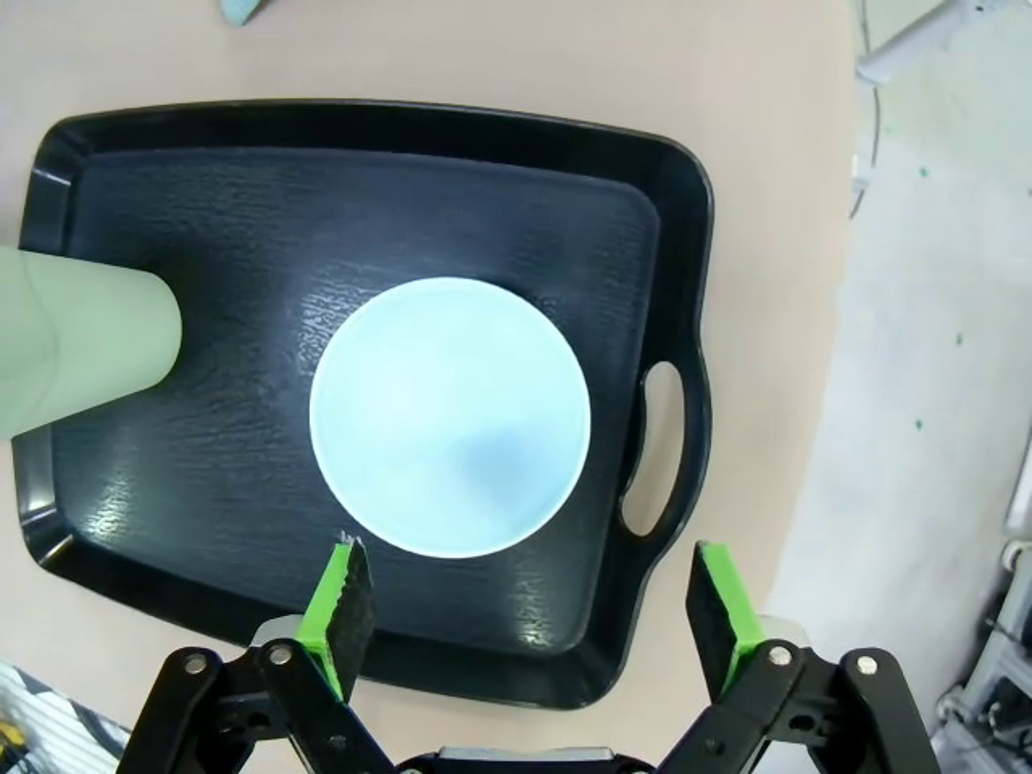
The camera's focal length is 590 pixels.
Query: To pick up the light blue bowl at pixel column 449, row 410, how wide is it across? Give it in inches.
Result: around 4.4 in
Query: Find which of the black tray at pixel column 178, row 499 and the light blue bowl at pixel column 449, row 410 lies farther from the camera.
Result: the black tray
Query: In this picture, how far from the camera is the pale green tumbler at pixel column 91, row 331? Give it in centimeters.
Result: around 20.3 cm
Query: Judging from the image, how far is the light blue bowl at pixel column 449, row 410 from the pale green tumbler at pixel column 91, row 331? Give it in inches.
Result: around 6.4 in
